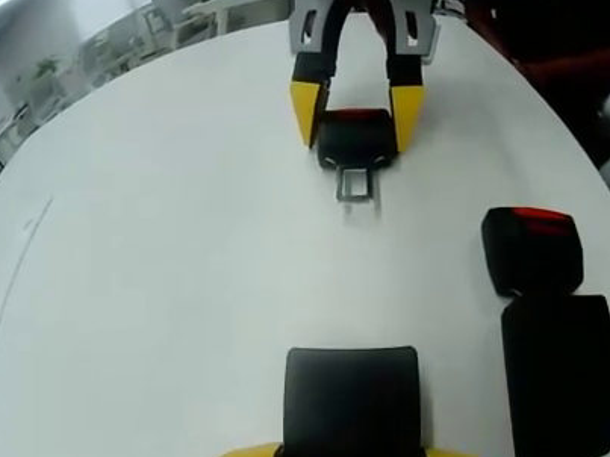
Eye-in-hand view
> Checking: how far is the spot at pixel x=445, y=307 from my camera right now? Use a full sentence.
The distance from the camera to the spot at pixel x=445, y=307 is 5.5 in.
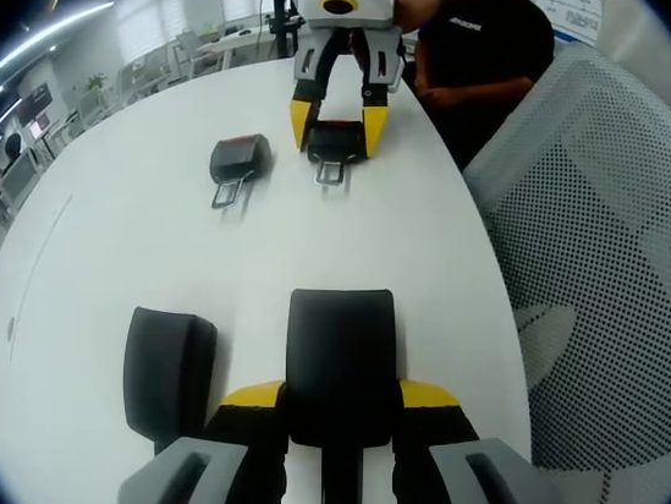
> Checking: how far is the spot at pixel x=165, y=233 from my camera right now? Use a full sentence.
The distance from the camera to the spot at pixel x=165, y=233 is 7.1 in.
